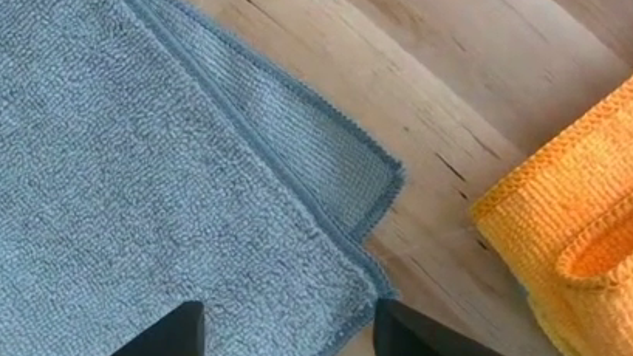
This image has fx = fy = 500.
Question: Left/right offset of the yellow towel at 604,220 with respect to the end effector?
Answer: 9.0 cm to the right, approximately.

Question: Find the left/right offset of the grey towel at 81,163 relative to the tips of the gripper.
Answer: 7.6 cm to the left, more or less.

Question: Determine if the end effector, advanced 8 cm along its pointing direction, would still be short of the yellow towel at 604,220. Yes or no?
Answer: No.

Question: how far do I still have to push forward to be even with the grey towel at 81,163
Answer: The grey towel at 81,163 is 10.1 cm ahead.

